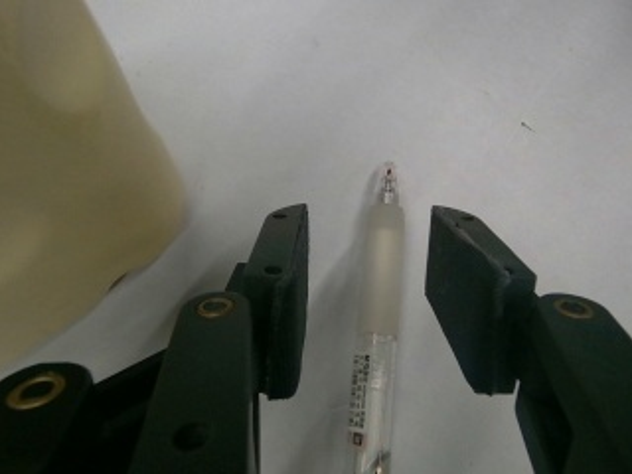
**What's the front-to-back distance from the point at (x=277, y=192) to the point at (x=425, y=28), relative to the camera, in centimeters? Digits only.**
2.3

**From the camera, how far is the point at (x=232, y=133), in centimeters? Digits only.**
14.4

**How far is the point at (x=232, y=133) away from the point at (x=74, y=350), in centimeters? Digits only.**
8.0

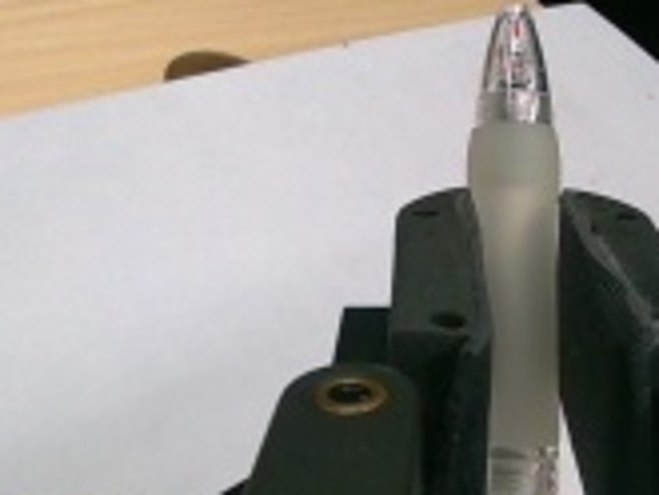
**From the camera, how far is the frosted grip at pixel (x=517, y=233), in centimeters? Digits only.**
10.5

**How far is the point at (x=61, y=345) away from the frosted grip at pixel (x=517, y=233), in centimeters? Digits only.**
19.7

